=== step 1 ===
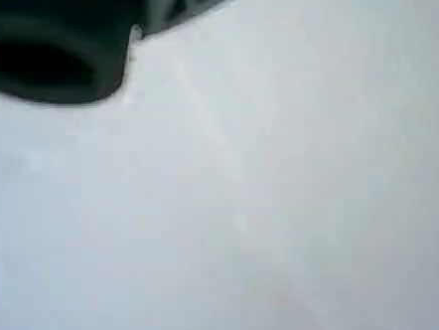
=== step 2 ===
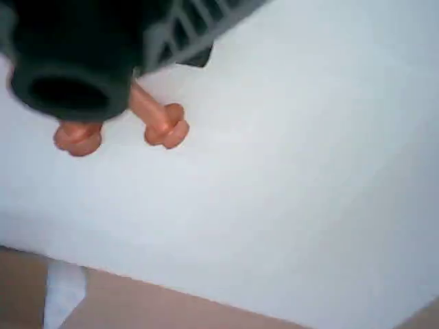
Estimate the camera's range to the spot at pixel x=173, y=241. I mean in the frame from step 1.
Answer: That's 28.8 cm.
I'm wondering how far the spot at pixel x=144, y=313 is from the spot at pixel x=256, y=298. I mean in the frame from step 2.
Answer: Roughly 7.8 cm.
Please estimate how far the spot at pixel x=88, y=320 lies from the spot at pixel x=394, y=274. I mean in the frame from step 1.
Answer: Just about 19.4 cm.
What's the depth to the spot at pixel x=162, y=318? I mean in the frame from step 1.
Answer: I'd say 28.8 cm.
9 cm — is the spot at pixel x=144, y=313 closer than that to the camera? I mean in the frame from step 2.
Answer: no
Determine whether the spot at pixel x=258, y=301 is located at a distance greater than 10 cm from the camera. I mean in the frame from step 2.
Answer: yes
